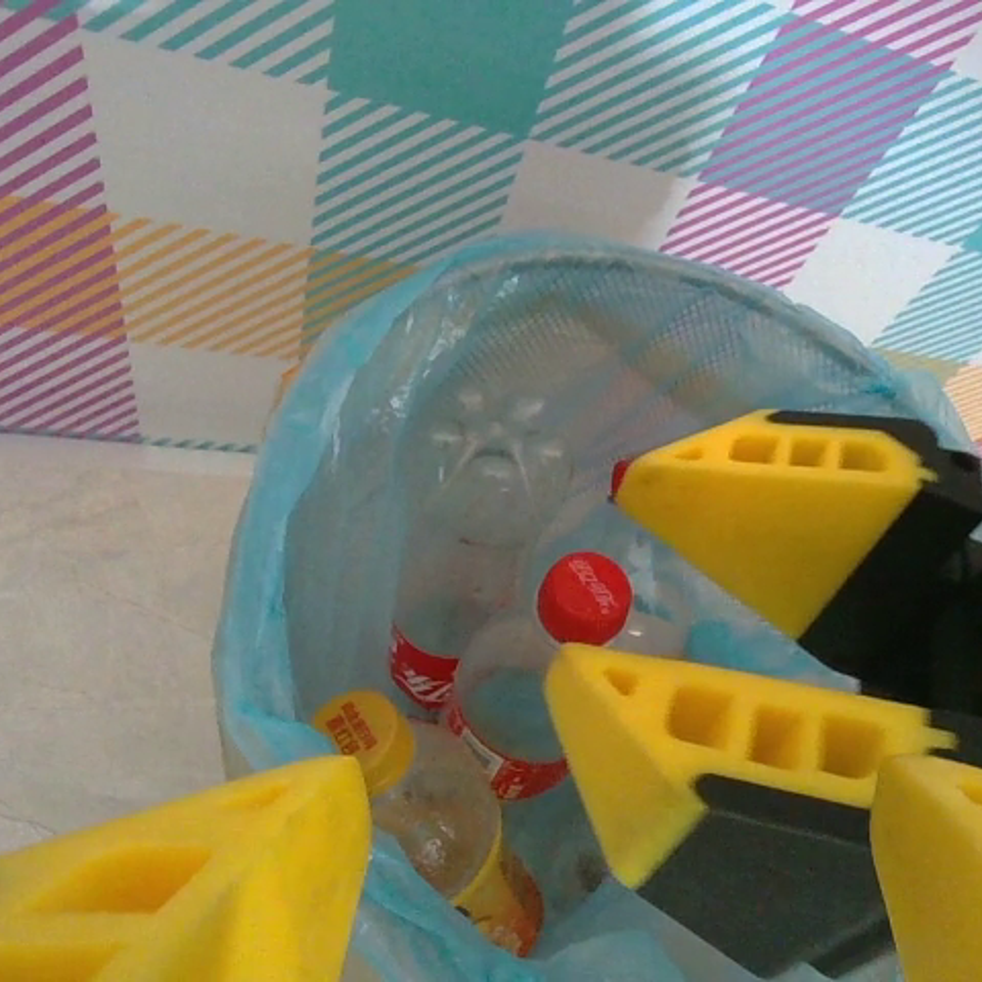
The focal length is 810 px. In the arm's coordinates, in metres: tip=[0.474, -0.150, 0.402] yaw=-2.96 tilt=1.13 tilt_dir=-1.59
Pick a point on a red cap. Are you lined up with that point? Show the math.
Red cap: pixel (582, 598)
Going straight down, the gripper lands at: (443, 919)
Gap right in the image ≈ 0.041 m
Gap up in the image ≈ 0.101 m
Image right, in the arm's axes = (cos(yaw), sin(yaw)) = (cos(-2.96), sin(-2.96)) = (-0.984, -0.181)
Image up, in the arm's axes = (-sin(yaw), cos(yaw)) = (0.181, -0.984)
Move = gap right × image right + gap up × image up = 0.041 × (-0.984, -0.181) + 0.101 × (0.181, -0.984) = (-0.022, -0.107) m
New position = tip + move = (0.474, -0.150) + (-0.022, -0.107) = (0.452, -0.257) m
Distance to move = √((-0.022)² + (-0.107)²) = 0.109 m
Lined up (within 0.02 m)? 0.109 ≥ 0.02, so no
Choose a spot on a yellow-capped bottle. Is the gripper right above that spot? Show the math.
Yellow-capped bottle: pixel (361, 727)
Going straight down, the gripper lands at: (443, 919)
Gap right in the image ≈ -0.016 m
Gap up in the image ≈ 0.066 m
Image right, in the arm's axes = (cos(yaw), sin(yaw)) = (cos(-2.96), sin(-2.96)) = (-0.984, -0.181)
Image up, in the arm's axes = (-sin(yaw), cos(yaw)) = (0.181, -0.984)
Move = gap right × image right + gap up × image up = -0.016 × (-0.984, -0.181) + 0.066 × (0.181, -0.984) = (0.028, -0.062) m
New position = tip + move = (0.474, -0.150) + (0.028, -0.062) = (0.502, -0.212) m
Distance to move = √(0.028² + (-0.062)²) = 0.068 m
Lined up (within 0.02 m)? 0.068 ≥ 0.02, so no
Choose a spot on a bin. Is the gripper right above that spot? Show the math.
Bin: pixel (299, 512)
Going straight down, the gripper lands at: (443, 919)
Gap right in the image ≈ -0.047 m
Gap up in the image ≈ 0.088 m
Image right, in the arm's axes = (cos(yaw), sin(yaw)) = (cos(-2.96), sin(-2.96)) = (-0.984, -0.181)
Image up, in the arm's axes = (-sin(yaw), cos(yaw)) = (0.181, -0.984)
Move = gap right × image right + gap up × image up = -0.047 × (-0.984, -0.181) + 0.088 × (0.181, -0.984) = (0.062, -0.078) m
New position = tip + move = (0.474, -0.150) + (0.062, -0.078) = (0.536, -0.228) m
Distance to move = √(0.062² + (-0.078)²) = 0.100 m
Lined up (within 0.02 m)? 0.100 ≥ 0.02, so no
